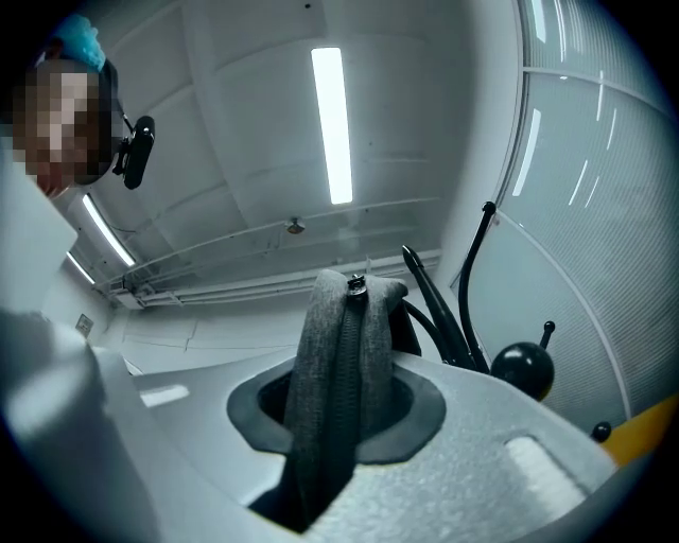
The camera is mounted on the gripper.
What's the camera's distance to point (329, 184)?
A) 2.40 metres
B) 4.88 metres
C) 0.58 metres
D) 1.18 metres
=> D) 1.18 metres
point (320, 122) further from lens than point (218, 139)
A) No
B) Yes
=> A) No
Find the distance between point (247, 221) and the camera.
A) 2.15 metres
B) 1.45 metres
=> A) 2.15 metres
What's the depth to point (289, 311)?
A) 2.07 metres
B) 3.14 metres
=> A) 2.07 metres
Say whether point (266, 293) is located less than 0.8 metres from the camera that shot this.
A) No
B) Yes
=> A) No
